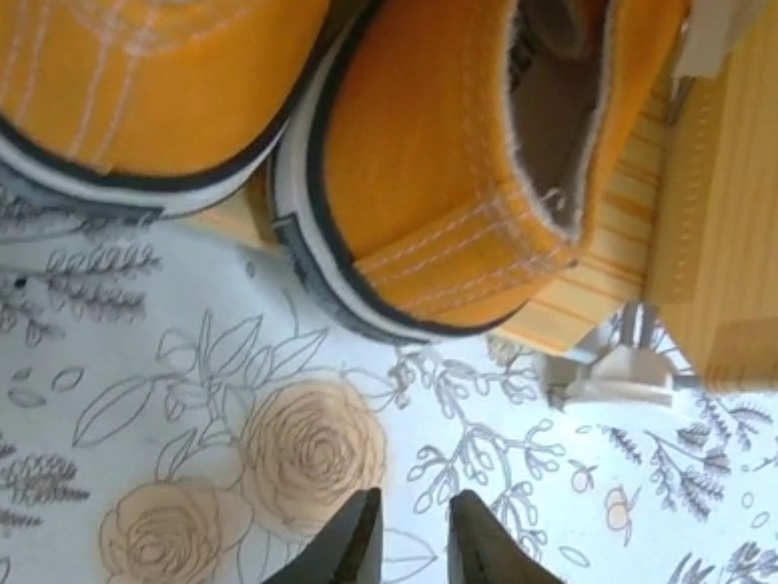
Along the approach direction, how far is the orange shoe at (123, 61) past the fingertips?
0.7 cm
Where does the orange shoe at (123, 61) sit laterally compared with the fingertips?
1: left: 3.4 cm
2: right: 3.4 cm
1
